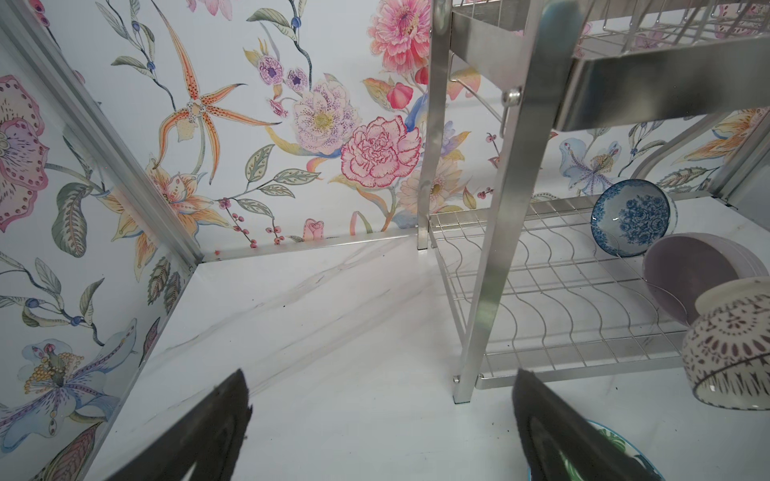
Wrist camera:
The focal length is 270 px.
Where does the dish rack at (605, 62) sit relative to the end effector, in its frame, along all three axes? Tell me briefly. 3.8 inches right, 3.8 inches up and 2.8 inches forward.
